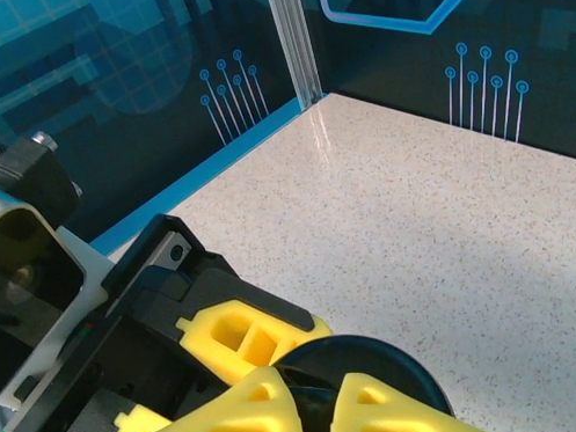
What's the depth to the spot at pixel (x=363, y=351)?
about 105 mm
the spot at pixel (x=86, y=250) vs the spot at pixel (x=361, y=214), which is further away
the spot at pixel (x=361, y=214)
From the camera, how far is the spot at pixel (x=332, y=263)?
about 571 mm
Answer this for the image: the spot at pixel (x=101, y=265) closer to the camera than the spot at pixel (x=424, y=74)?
yes
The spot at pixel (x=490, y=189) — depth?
about 588 mm
